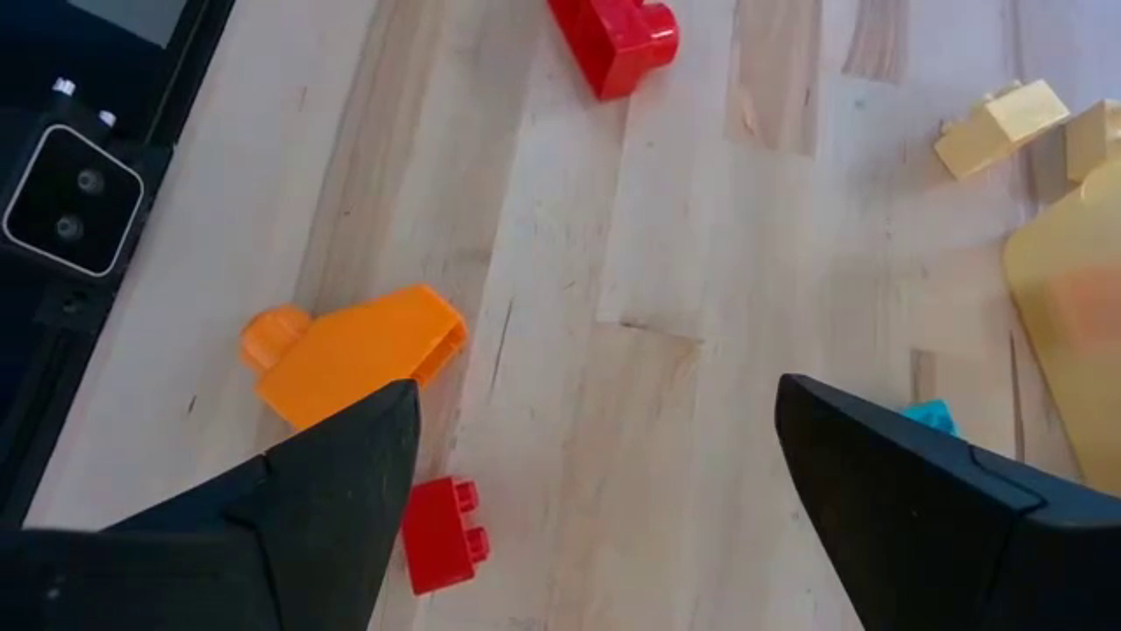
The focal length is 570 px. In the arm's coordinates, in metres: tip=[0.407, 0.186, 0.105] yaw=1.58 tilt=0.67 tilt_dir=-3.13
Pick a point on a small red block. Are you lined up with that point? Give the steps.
Small red block: pixel (444, 537)
Spot straight below the gripper: (586, 452)
Error right in the image ≈ -0.046 m
Error up in the image ≈ -0.029 m
Image right, in the arm's axes = (cos(yaw), sin(yaw)) = (cos(1.58), sin(1.58)) = (-0.009, 1.000)
Image up, in the arm's axes = (-sin(yaw), cos(yaw)) = (-1.000, -0.009)
Move = error right × image right + error up × image up = -0.046 × (-0.009, 1.000) + (-0.029) × (-1.000, -0.009) = (0.029, -0.046) m
Goal = tip + move = (0.407, 0.186) + (0.029, -0.046) = (0.436, 0.140) m
Length of the move = √(0.029² + (-0.046)²) = 0.054 m
Lined up (within 0.02 m)? 0.054 ≥ 0.02, so no
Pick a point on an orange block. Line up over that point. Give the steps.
Orange block: pixel (351, 351)
Spot straight below the gripper: (586, 452)
Error right in the image ≈ -0.080 m
Error up in the image ≈ 0.030 m
Image right, in the arm's axes = (cos(yaw), sin(yaw)) = (cos(1.58), sin(1.58)) = (-0.009, 1.000)
Image up, in the arm's axes = (-sin(yaw), cos(yaw)) = (-1.000, -0.009)
Move = error right × image right + error up × image up = -0.080 × (-0.009, 1.000) + 0.030 × (-1.000, -0.009) = (-0.029, -0.080) m
Goal = tip + move = (0.407, 0.186) + (-0.029, -0.080) = (0.378, 0.106) m
Length of the move = √((-0.029)² + (-0.080)²) = 0.085 m
Lined up before the move (within 0.02 m)? 0.085 ≥ 0.02, so no
